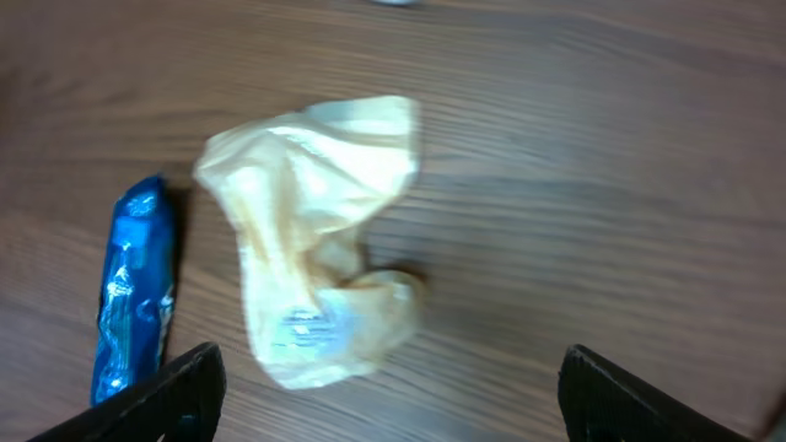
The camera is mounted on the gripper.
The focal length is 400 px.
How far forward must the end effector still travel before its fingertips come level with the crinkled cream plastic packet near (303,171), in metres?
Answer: 0.157 m ahead.
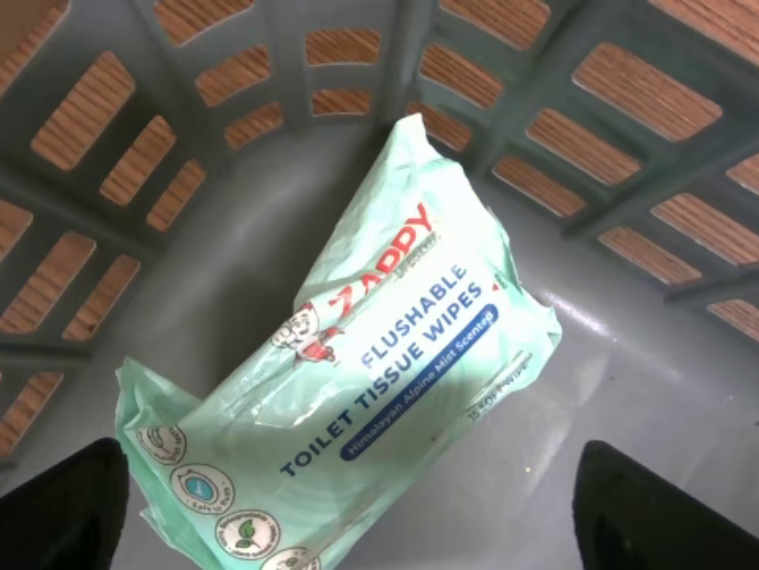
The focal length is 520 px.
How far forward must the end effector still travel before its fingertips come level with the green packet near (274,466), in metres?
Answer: 0.012 m ahead.
